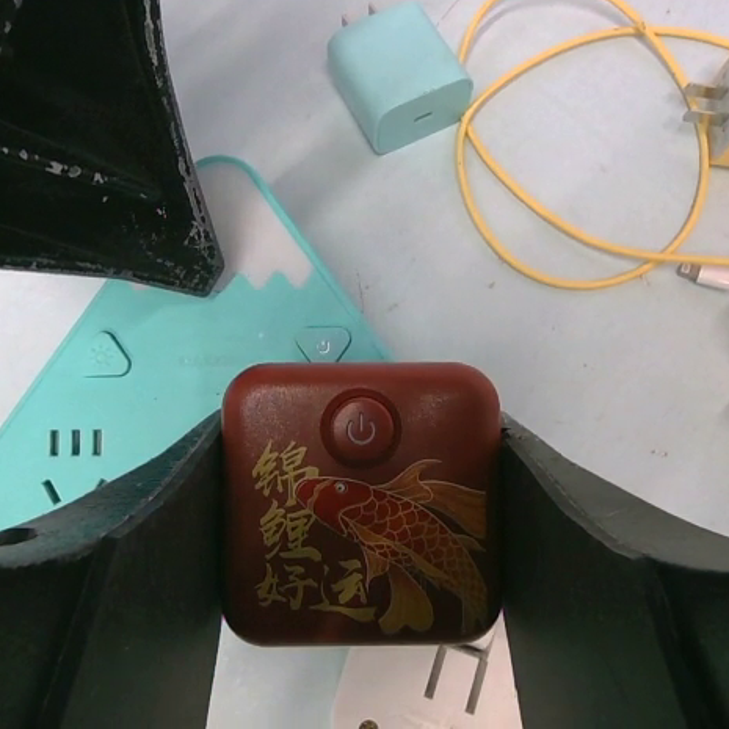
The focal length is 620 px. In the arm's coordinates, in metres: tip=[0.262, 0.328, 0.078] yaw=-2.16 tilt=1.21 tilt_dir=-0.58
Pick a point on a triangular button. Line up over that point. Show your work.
Triangular button: at (322, 340)
Going straight down, the gripper lands at: (362, 426)
Error right in the image ≈ -0.013 m
Error up in the image ≈ 0.032 m
Image right, in the arm's axes = (cos(yaw), sin(yaw)) = (cos(-2.16), sin(-2.16)) = (-0.556, -0.831)
Image up, in the arm's axes = (-sin(yaw), cos(yaw)) = (0.831, -0.556)
Move = error right × image right + error up × image up = -0.013 × (-0.556, -0.831) + 0.032 × (0.831, -0.556) = (0.034, -0.007) m
New position = tip + move = (0.262, 0.328) + (0.034, -0.007) = (0.296, 0.321) m
Length of the move = √(0.034² + (-0.007)²) = 0.035 m
Lined up to begin with (within 0.02 m)? 0.035 ≥ 0.02, so no
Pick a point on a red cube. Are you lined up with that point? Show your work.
Red cube: at (361, 494)
Going straight down, the gripper lands at: (362, 426)
Error right in the image ≈ 0.000 m
Error up in the image ≈ -0.018 m
Image right, in the arm's axes = (cos(yaw), sin(yaw)) = (cos(-2.16), sin(-2.16)) = (-0.556, -0.831)
Image up, in the arm's axes = (-sin(yaw), cos(yaw)) = (0.831, -0.556)
Move = error right × image right + error up × image up = 0.000 × (-0.556, -0.831) + (-0.018) × (0.831, -0.556) = (-0.015, 0.010) m
New position = tip + move = (0.262, 0.328) + (-0.015, 0.010) = (0.247, 0.338) m
Length of the move = √((-0.015)² + 0.010²) = 0.018 m
Lined up (within 0.02 m)? 0.018 < 0.02, so yes
